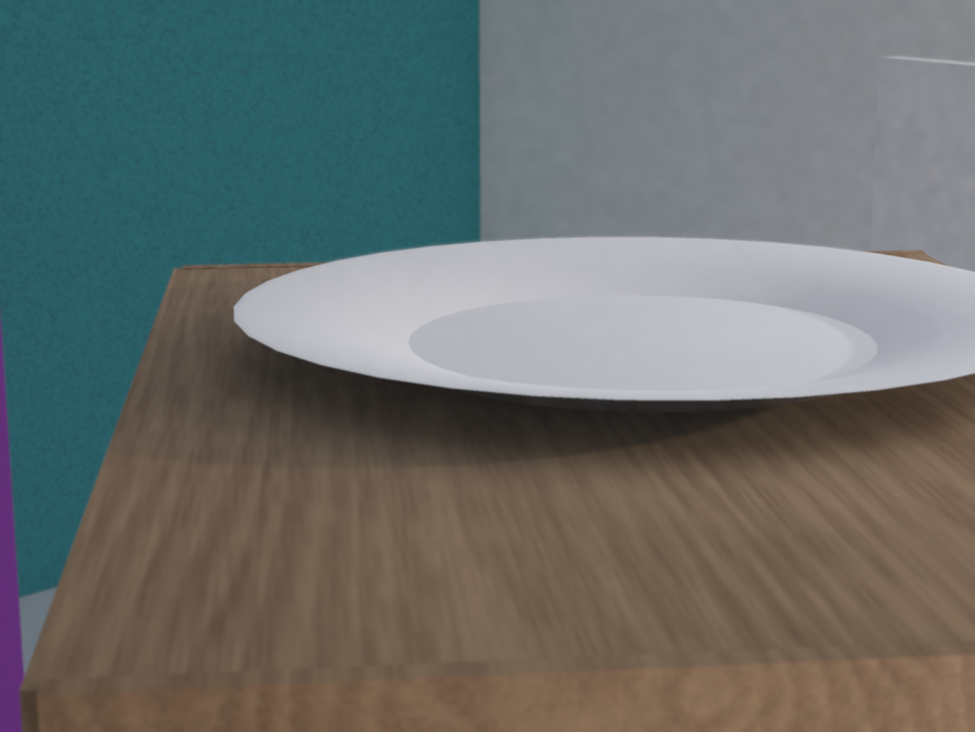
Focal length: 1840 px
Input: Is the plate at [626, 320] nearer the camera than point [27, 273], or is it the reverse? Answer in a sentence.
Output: Between point [27, 273] and the plate at [626, 320], the nearer to the camera turns out to be the plate at [626, 320].
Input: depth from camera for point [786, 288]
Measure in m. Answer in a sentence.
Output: From the viewpoint of this photo, point [786, 288] is 0.638 m away.
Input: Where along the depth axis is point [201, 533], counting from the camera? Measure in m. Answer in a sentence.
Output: In this image, the depth of point [201, 533] is roughly 0.403 m.
